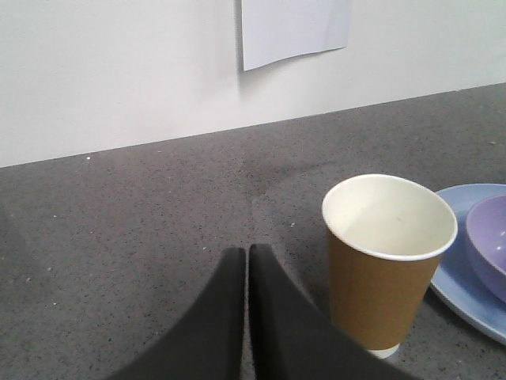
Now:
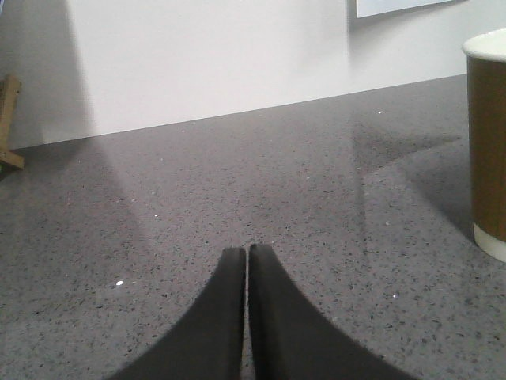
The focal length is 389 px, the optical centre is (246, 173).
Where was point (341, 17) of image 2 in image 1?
[235, 58]
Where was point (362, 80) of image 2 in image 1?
[254, 114]
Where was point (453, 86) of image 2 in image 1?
[329, 129]
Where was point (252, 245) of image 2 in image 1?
on the gripper
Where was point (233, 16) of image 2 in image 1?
[127, 51]
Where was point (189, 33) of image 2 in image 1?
[78, 66]
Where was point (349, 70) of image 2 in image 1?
[242, 105]
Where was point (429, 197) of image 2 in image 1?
[302, 275]
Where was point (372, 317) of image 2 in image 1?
out of view
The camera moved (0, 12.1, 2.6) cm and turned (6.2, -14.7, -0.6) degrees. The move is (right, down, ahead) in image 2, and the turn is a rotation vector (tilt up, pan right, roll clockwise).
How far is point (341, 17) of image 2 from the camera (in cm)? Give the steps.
In image 1: (235, 58)
Lens distortion: small
With the camera's turn undone = (235, 58) rotated by (-6.2, 14.7, 0.6) degrees = (336, 101)
Parallax in y = 101 - 17 = 84 px
Pixels from centre = 101 - 173 = -72 px
Depth = (focal length * move down - pixels from centre * move ahead) / parallax = (389 * 12.1 - (-72) * 2.6) / 84 = (4706.9 - (-187.2)) / 84 = 4894.1 / 84 = 58.3 cm
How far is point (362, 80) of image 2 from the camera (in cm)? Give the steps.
In image 1: (254, 114)
Lens distortion: small
With the camera's turn undone = (254, 114) rotated by (-6.2, 14.7, 0.6) degrees = (357, 156)
Parallax in y = 156 - 80 = 76 px
Pixels from centre = 156 - 173 = -17 px
Depth = (focal length * move down - pixels from centre * move ahead) / parallax = (389 * 12.1 - (-17) * 2.6) / 76 = (4706.9 - (-44.2)) / 76 = 4751.1 / 76 = 62.5 cm
